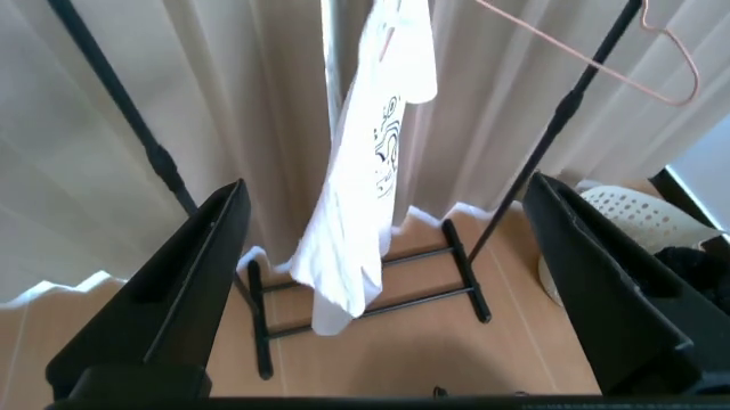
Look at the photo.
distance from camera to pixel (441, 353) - 126 centimetres
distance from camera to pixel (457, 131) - 109 centimetres
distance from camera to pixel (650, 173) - 161 centimetres
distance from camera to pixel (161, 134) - 84 centimetres
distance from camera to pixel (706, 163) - 144 centimetres
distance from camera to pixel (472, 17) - 79 centimetres
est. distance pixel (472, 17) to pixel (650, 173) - 134 centimetres
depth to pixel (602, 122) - 119 centimetres
